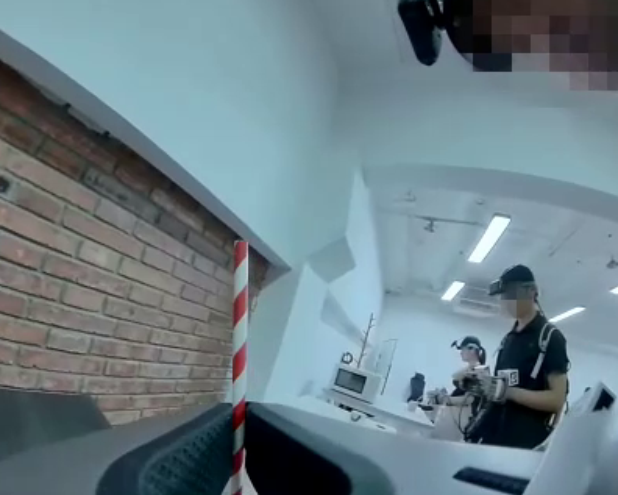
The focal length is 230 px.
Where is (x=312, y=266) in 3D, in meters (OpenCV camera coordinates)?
(0.023, 0.101, 1.314)

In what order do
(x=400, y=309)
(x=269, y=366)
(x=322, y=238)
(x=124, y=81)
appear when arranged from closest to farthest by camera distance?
(x=124, y=81)
(x=269, y=366)
(x=322, y=238)
(x=400, y=309)

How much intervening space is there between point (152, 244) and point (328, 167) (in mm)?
1124

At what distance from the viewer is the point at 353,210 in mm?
1346

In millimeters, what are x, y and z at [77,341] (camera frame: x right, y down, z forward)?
(-590, 228, 385)

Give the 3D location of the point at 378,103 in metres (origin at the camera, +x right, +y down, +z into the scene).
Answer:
(0.549, -1.060, 1.720)

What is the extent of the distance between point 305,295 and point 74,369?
3.522 ft

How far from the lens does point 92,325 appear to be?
17.03 inches

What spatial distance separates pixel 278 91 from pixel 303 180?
1.506 ft

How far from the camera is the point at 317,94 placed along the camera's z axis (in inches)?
58.01

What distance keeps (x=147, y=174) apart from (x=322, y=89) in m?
1.397

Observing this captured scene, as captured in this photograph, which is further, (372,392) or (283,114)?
(372,392)

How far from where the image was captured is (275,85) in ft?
3.284

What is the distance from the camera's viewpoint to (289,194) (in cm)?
115.2

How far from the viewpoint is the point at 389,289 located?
6.345 metres

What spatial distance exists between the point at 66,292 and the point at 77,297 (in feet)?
0.107

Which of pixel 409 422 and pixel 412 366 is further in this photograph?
pixel 412 366

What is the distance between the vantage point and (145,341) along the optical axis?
0.591m

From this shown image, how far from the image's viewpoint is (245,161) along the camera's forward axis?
2.713 feet

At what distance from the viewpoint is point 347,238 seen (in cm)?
125.3

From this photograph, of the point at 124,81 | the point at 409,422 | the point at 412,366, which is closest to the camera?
the point at 124,81

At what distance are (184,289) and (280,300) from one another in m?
0.532

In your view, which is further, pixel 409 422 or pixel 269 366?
pixel 409 422
